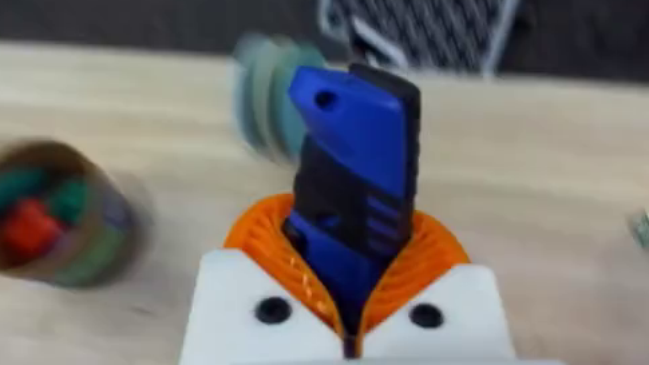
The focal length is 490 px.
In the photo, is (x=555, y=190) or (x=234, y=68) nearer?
(x=555, y=190)

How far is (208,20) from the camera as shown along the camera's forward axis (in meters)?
1.855

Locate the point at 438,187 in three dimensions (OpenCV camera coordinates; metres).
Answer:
(0.125, 0.006, 0.536)

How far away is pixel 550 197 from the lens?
519mm

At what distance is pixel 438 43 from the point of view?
1.355 metres

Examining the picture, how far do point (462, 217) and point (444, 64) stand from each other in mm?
989

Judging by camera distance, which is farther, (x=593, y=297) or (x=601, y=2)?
(x=601, y=2)

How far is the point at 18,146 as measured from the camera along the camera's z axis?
0.505 m

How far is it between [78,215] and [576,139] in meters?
0.542

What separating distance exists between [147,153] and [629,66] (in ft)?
5.213

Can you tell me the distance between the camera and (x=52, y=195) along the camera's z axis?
0.522 m

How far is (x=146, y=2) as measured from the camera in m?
1.930

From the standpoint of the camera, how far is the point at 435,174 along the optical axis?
54.2 centimetres

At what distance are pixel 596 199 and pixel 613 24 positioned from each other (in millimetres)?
1421

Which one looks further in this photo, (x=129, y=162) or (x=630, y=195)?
(x=129, y=162)

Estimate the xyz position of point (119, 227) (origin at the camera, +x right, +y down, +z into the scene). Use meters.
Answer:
(-0.218, 0.049, 0.529)

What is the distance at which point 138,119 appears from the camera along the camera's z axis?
0.611 m
